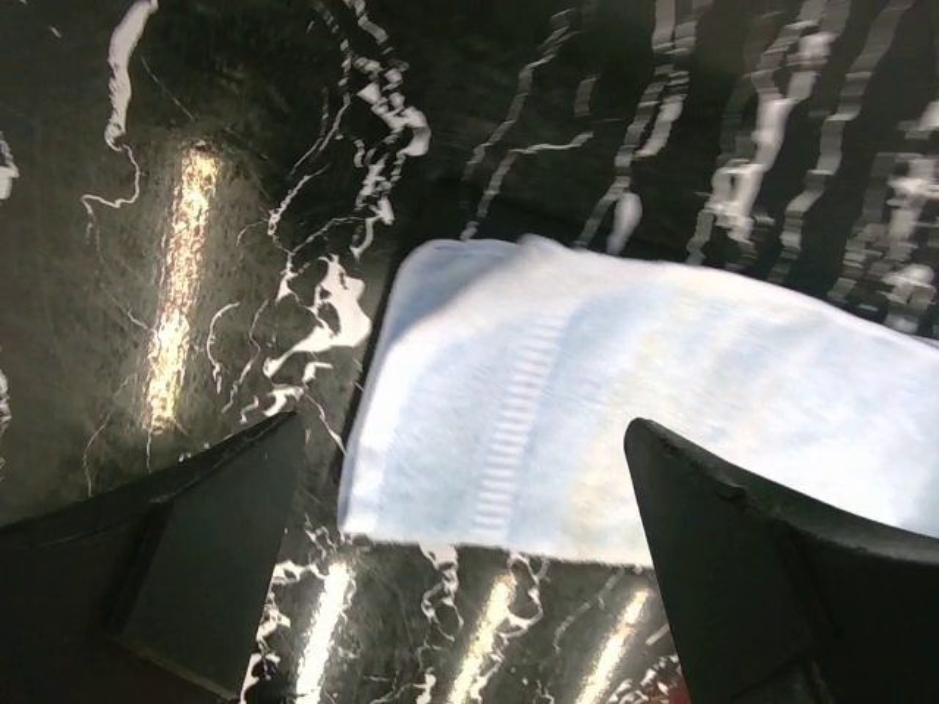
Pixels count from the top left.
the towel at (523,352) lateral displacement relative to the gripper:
Right by 1.0 in.
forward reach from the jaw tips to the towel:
3.6 in.
